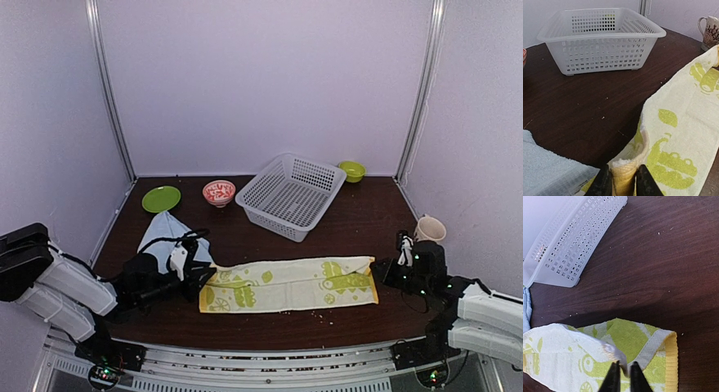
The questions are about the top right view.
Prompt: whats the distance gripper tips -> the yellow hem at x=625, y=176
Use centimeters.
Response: 1.4

